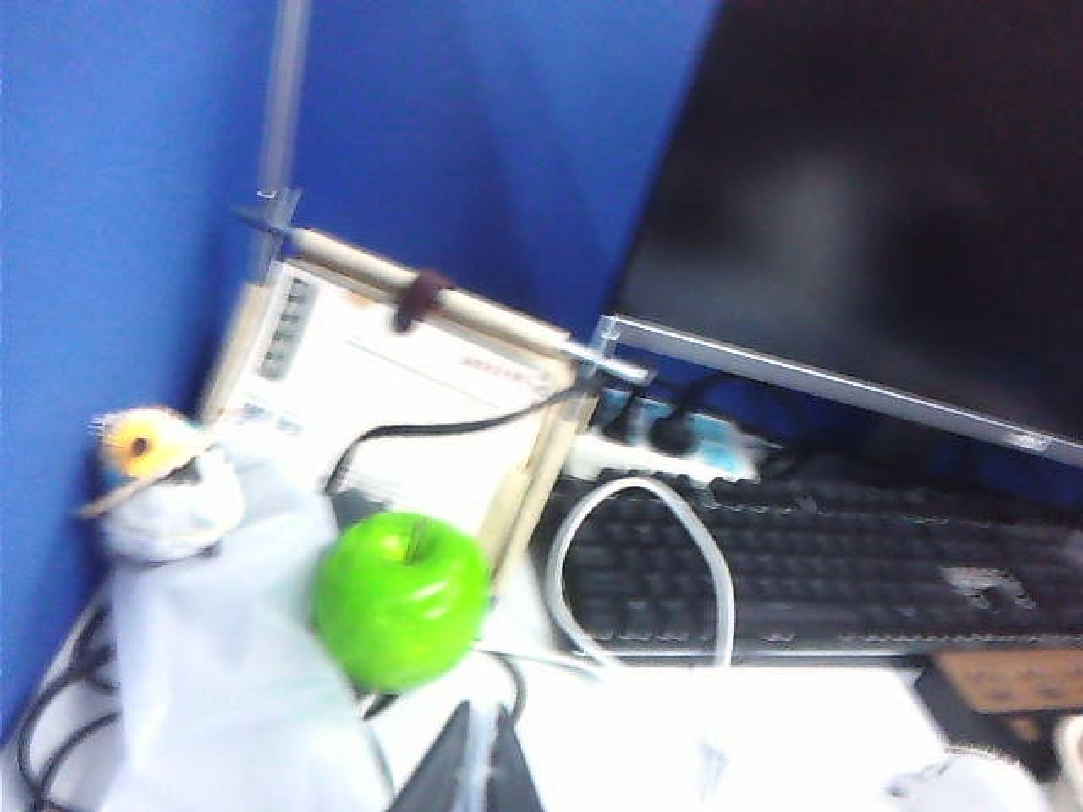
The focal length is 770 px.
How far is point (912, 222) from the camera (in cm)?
44.5
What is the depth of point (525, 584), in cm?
46.5
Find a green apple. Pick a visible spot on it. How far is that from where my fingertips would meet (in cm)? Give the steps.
Where the fingertips would meet: pixel (480, 715), depth ≈ 9.5 cm
Green apple: pixel (403, 579), depth ≈ 33.8 cm
Ahead = object depth − fingertip depth = 33.8 − 9.5 = 24.3 cm
Right of the fingertips ≈ -5.8 cm
Down from the fingertips ≈ 3.8 cm
Total distance = √(ahead² + right² + down²) = √(24.3² + (-5.8)² + 3.8²) = 25.3 cm
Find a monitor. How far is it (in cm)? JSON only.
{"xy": [858, 237], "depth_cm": 45.0}
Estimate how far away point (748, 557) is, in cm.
49.2
